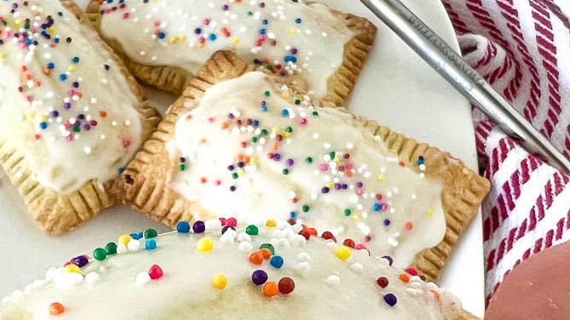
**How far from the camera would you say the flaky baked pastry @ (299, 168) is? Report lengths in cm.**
48.7

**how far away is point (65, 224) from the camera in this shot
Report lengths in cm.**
49.3

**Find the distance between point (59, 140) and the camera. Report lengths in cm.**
49.6

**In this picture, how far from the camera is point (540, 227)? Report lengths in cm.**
48.3

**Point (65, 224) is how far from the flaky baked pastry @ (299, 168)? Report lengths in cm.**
8.6

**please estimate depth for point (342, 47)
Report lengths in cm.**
52.2

